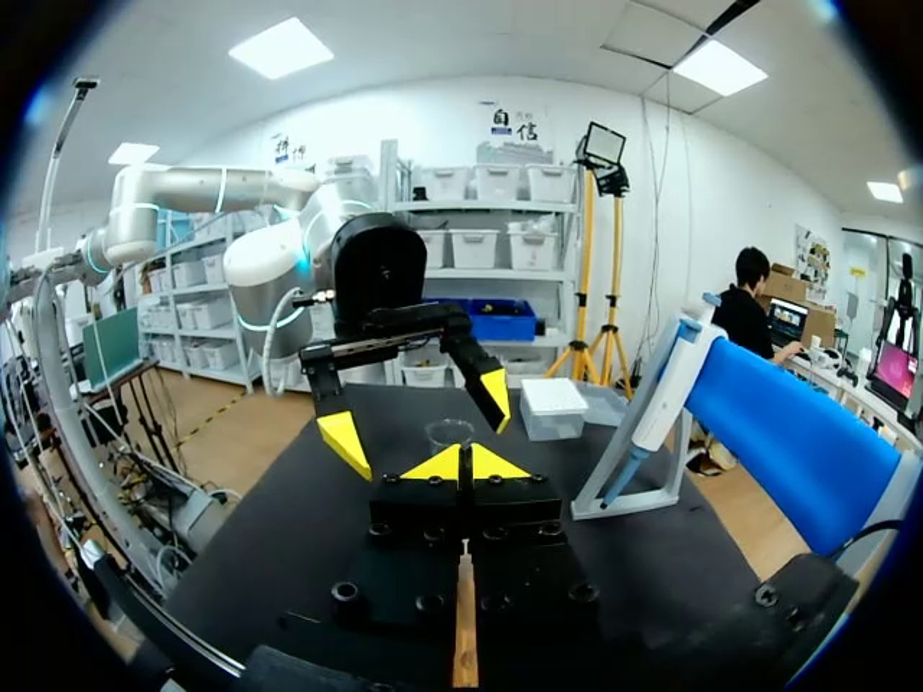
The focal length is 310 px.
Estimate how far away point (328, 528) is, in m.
0.307
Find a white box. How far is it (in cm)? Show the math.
Pixel: (476, 244)
Edges: (453, 248), (495, 248)
Span in the image = 495 − 453 = 42 px
Real span ≈ 24.8 cm
Distance = focal length × real span / span in the image = 310 × 24.8 / 42 = 183.0 cm
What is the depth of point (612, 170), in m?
1.556
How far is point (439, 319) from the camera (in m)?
0.231
